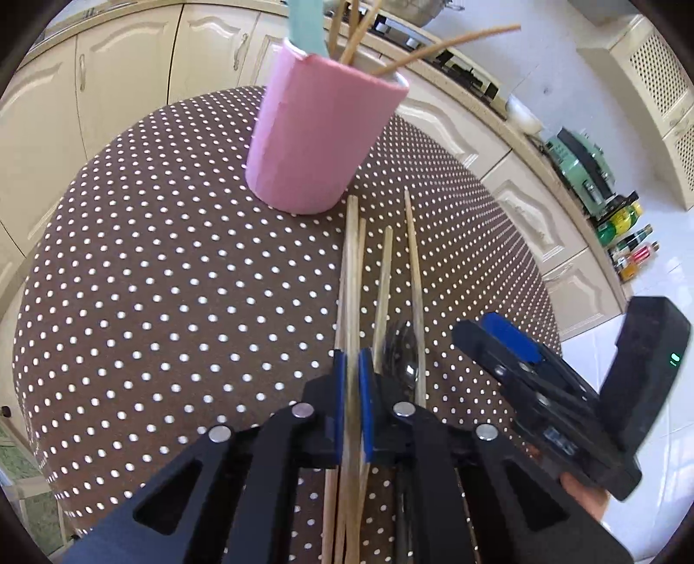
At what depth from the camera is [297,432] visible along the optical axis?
6.9 cm

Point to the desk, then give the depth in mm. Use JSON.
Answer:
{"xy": [152, 269], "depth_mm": 127}

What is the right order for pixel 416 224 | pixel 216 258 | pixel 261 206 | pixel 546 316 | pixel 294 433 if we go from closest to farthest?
pixel 294 433
pixel 216 258
pixel 261 206
pixel 416 224
pixel 546 316

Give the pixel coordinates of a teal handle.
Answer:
(306,26)

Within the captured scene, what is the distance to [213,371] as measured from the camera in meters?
0.122

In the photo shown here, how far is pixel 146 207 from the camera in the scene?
0.139 m

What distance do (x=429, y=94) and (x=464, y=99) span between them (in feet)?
0.286

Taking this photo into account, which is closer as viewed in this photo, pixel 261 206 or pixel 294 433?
pixel 294 433

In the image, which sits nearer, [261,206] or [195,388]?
[195,388]

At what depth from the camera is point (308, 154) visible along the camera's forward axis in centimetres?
13.8

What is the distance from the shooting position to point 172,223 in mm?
144

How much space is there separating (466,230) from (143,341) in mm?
320

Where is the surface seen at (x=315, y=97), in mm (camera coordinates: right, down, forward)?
(-17, -95, 106)

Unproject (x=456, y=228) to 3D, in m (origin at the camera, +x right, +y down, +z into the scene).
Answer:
(0.120, -0.069, 0.277)

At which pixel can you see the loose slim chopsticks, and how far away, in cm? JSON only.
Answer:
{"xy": [414, 269], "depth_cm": 21.2}

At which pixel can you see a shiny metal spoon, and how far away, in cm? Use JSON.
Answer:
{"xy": [405, 352], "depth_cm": 17.0}

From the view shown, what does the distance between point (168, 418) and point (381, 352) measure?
0.131 metres

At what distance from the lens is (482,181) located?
63.7 cm

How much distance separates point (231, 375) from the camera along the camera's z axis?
12.5 centimetres

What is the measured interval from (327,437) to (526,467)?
0.188 ft

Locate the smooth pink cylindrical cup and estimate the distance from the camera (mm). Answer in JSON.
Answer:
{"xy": [321, 139], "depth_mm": 129}

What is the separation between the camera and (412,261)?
0.216 meters
